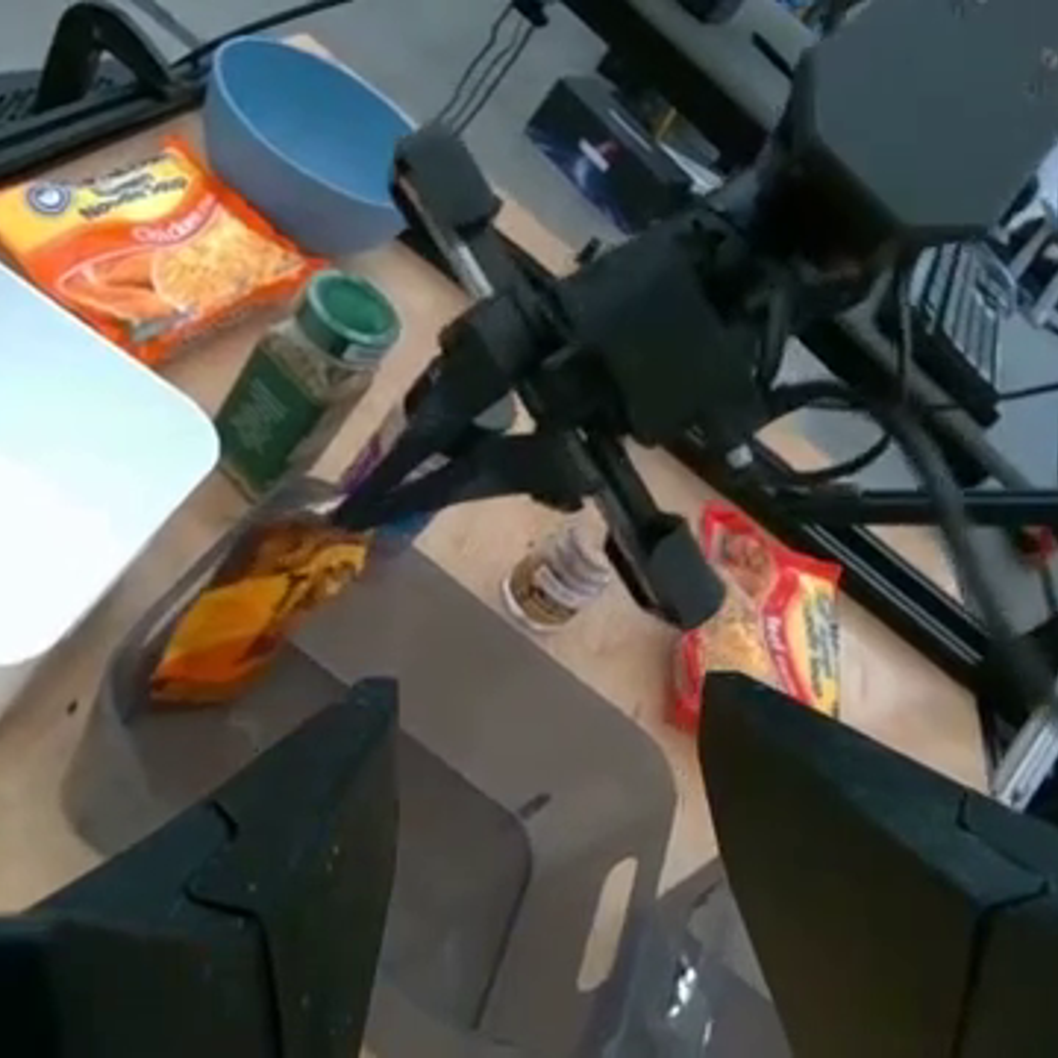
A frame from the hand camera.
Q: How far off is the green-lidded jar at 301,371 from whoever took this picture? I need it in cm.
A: 39.4
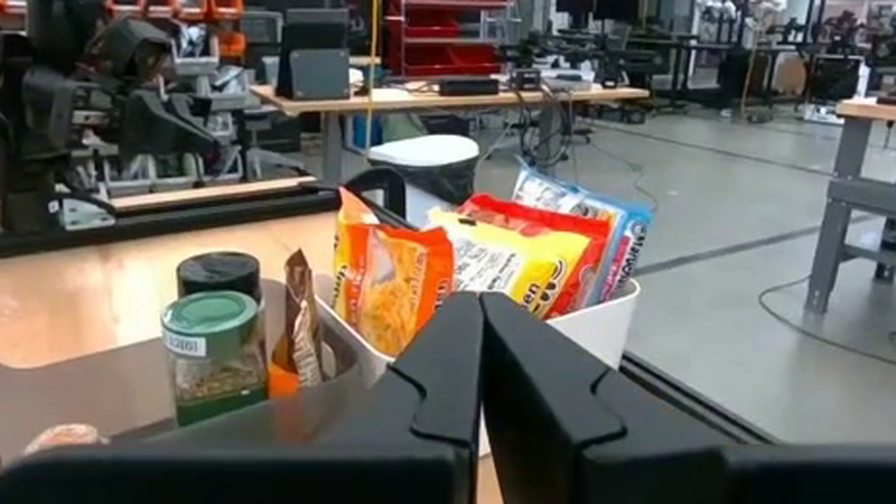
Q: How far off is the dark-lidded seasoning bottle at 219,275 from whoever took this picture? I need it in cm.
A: 31.2
